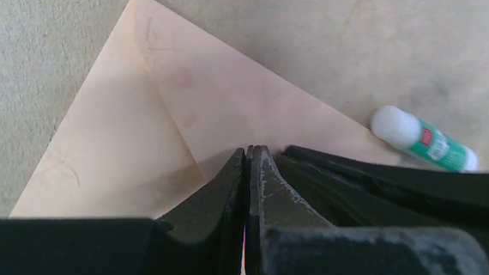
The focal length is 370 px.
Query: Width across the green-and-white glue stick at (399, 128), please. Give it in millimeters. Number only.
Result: 18
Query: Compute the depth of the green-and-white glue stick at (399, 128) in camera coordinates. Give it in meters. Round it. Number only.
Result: 0.19
